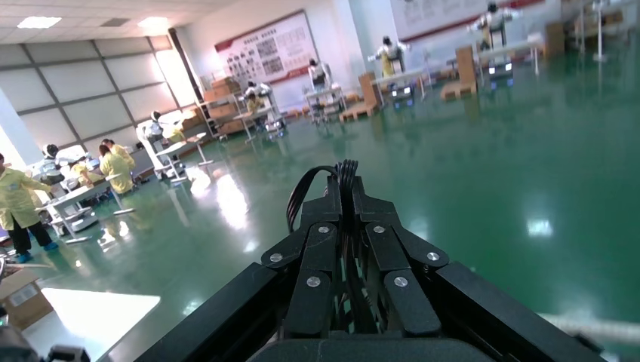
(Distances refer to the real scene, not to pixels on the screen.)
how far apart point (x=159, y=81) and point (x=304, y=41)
around 407.1 cm
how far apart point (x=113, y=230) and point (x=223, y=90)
around 516.2 cm
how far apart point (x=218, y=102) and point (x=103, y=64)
around 271.2 cm
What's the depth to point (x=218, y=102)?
around 883.4 cm
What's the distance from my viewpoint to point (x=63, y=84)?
around 705.7 cm
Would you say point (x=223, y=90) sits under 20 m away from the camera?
yes
